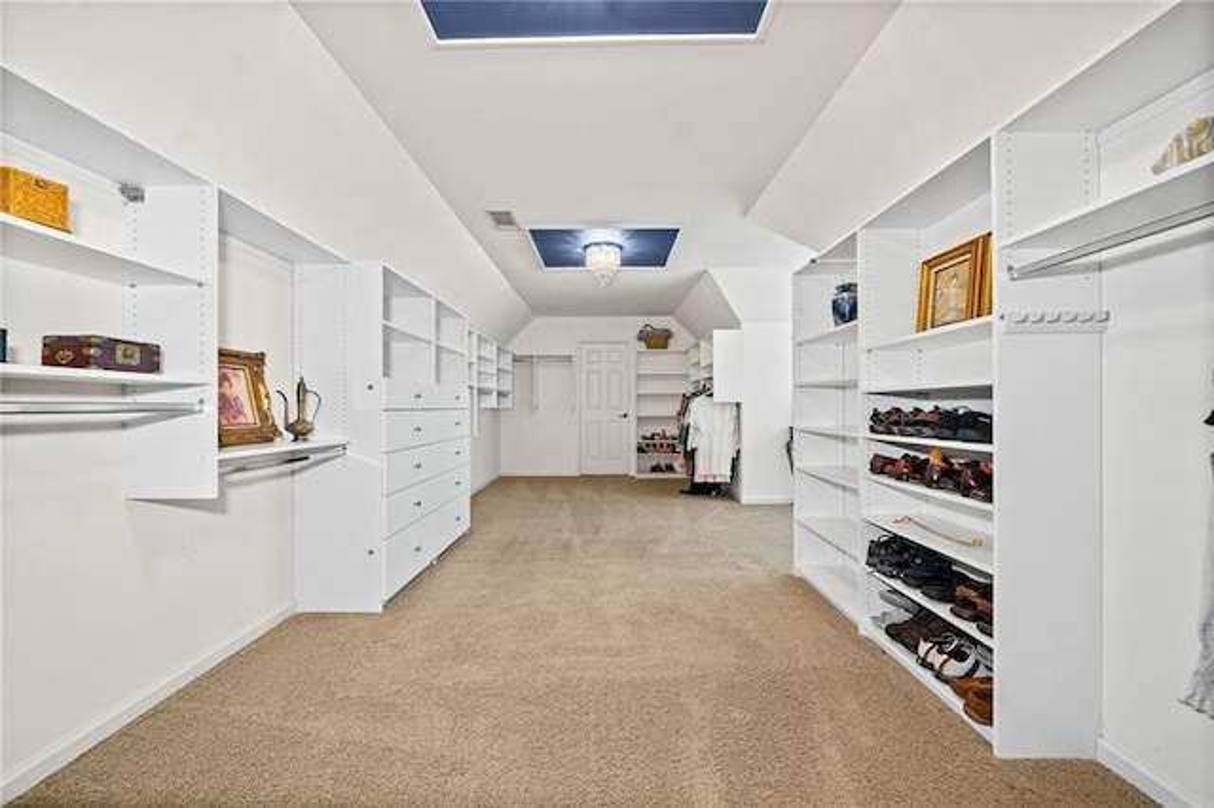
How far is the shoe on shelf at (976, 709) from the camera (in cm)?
185.7
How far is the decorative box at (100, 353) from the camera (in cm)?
155.1
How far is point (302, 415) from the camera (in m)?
2.80
